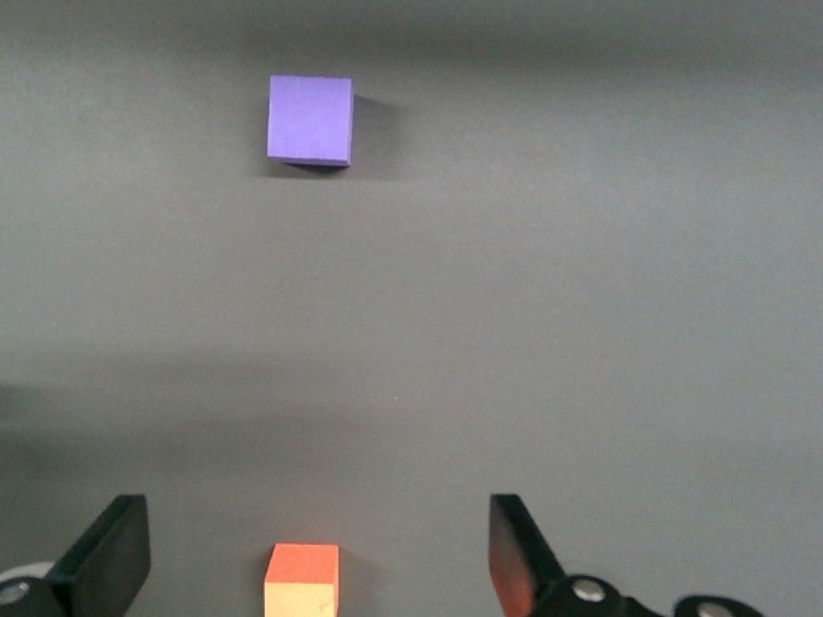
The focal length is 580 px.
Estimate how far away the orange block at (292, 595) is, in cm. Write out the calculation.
Real size: about 6.5 cm
Edges: (264, 595), (339, 595)
Size in the image = 339 - 264 = 75 px
Depth = focal length * real size / size in the image = 580 * 6.5 / 75 = 50.3 cm
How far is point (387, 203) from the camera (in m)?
0.501
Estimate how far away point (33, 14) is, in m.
0.493
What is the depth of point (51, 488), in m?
0.563
